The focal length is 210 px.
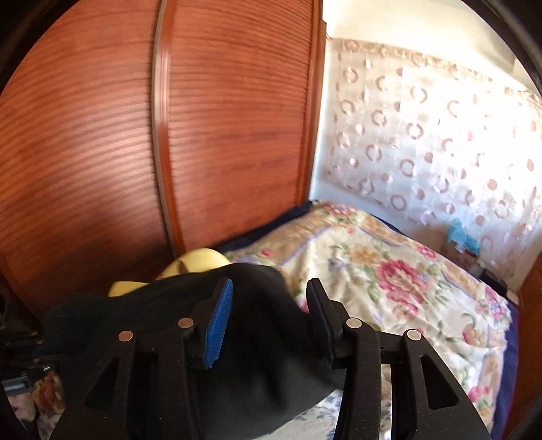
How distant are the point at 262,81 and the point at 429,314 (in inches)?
40.57

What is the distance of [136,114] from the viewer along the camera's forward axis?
402 millimetres

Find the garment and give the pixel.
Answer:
(155, 307)

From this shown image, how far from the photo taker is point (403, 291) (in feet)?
2.143

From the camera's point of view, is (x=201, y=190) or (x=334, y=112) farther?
(x=334, y=112)

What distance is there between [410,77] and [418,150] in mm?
559

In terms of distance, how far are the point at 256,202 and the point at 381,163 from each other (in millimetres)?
1094

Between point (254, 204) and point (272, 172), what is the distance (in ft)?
0.516

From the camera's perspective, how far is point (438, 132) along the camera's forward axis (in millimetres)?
956

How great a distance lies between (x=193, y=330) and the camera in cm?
7.4

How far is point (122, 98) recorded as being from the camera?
0.349m

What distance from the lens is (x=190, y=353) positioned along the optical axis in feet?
0.207

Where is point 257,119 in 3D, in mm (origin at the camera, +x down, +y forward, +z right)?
(-416, 698, -47)

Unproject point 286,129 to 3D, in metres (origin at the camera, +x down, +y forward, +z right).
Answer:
(-0.439, 0.817, 0.069)

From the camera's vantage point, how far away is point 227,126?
0.628 meters

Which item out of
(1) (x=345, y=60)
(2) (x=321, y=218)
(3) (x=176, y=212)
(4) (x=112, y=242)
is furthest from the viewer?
(1) (x=345, y=60)

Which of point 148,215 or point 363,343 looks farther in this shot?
point 148,215

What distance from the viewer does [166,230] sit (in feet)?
2.081
